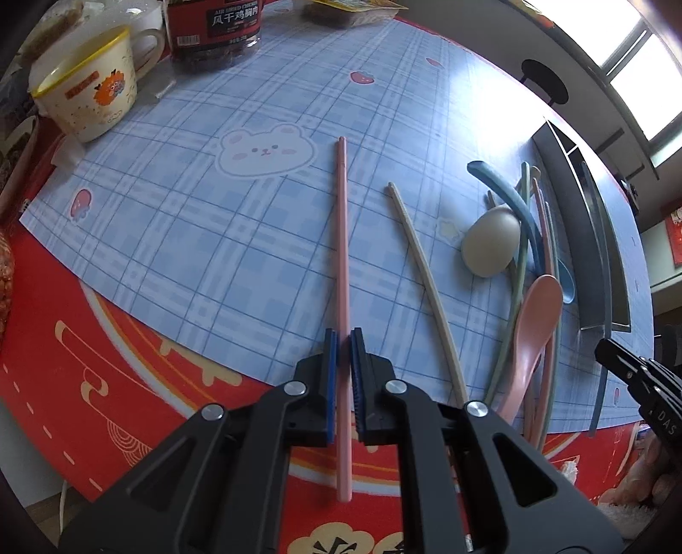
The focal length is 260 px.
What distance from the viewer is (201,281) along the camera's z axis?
0.127m

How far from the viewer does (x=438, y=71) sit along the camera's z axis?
25.8 centimetres

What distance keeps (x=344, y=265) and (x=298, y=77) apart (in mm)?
190

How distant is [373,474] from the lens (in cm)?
11.3

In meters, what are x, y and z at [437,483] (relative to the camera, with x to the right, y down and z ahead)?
(0.019, 0.042, 0.037)

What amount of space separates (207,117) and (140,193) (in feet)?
0.262

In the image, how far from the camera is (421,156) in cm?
18.7

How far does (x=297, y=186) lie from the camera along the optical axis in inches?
6.11

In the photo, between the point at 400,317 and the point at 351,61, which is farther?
the point at 351,61

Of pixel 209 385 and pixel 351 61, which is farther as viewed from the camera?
pixel 351 61

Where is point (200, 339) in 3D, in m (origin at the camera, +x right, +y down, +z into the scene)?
(-0.072, 0.033, 0.118)

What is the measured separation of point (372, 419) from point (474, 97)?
0.369 m

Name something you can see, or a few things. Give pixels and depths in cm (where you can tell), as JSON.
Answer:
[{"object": "red-labelled jar", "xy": [222, 30]}, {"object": "cream chopstick", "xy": [425, 272], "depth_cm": 15.1}, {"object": "yellow-rimmed mug", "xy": [89, 102]}, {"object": "pink chopstick", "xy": [342, 238], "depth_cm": 14.7}]

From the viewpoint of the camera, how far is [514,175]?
0.704 feet

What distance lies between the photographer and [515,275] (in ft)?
0.544

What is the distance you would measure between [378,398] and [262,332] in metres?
0.075

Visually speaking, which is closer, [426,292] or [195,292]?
[195,292]

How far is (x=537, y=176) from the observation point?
0.189 metres
